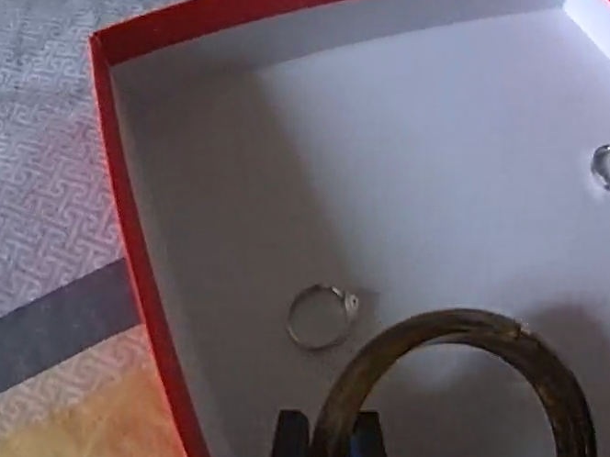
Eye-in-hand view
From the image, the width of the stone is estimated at 0.7 in.
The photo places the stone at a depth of 6.2 in.
